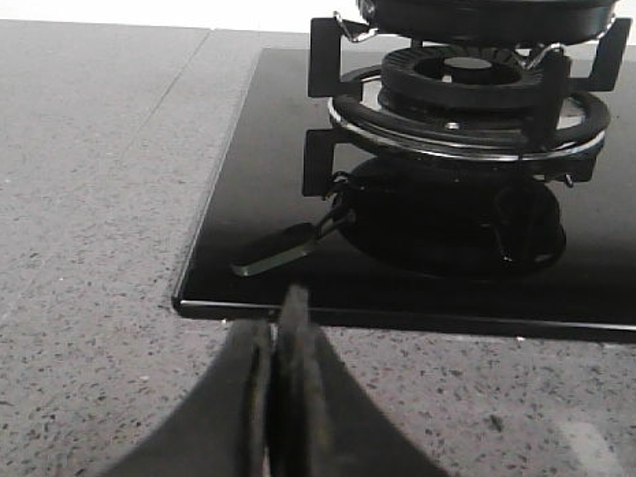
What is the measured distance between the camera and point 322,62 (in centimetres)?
41.9

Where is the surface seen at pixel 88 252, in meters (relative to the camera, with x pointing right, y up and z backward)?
(-0.099, -0.006, -0.284)

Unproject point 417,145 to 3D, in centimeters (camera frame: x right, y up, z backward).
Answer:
(5.7, 5.3, -38.4)

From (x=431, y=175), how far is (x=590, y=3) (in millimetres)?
120

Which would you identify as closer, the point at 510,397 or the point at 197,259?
the point at 510,397

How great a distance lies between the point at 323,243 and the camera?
291mm

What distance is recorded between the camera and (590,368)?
235 millimetres

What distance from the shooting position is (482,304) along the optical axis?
257mm

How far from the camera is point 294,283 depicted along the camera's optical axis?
262mm

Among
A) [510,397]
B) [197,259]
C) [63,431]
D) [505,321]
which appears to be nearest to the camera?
[63,431]

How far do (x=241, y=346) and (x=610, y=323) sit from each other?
184 millimetres

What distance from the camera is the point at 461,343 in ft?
0.793

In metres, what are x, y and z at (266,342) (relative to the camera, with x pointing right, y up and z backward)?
(-0.009, -0.018, -0.115)

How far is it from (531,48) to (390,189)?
115 millimetres

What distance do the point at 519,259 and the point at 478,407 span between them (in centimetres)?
9.3

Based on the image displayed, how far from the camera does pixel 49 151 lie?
382 mm

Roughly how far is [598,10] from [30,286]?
31.4 cm

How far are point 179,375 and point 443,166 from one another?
0.207 metres

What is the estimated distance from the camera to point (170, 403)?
20.6 cm

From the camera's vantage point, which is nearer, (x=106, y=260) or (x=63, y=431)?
(x=63, y=431)

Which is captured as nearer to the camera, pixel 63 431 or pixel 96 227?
pixel 63 431

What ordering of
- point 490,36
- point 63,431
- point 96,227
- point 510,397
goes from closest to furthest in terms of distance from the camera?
point 63,431
point 510,397
point 96,227
point 490,36

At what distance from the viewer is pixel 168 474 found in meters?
0.069
